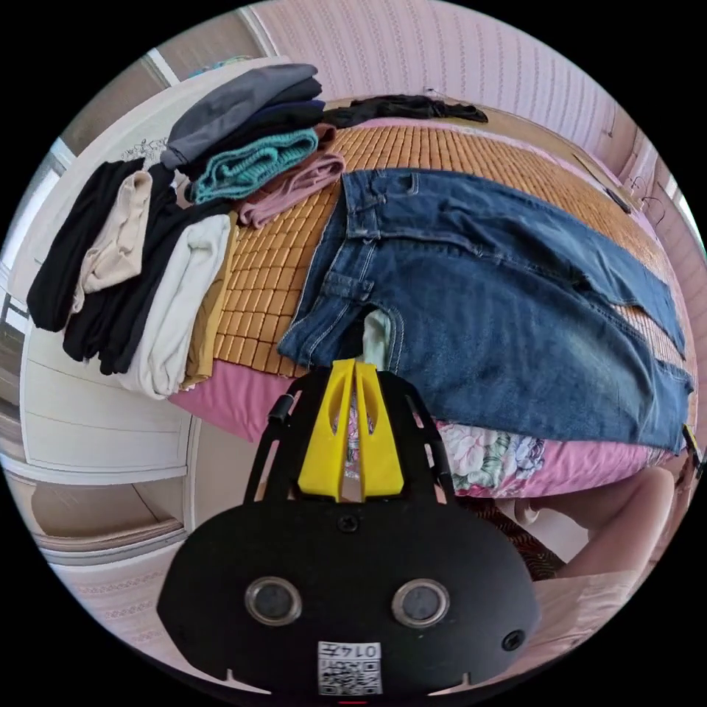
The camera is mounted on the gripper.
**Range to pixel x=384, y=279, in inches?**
9.8 in

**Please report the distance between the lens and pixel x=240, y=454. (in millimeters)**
833 mm

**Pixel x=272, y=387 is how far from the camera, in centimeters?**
26.9 cm

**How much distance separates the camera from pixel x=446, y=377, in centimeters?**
21.3 cm

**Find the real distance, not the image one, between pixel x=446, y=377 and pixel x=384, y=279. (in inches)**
5.5 in

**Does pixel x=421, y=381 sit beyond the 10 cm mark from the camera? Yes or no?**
Yes

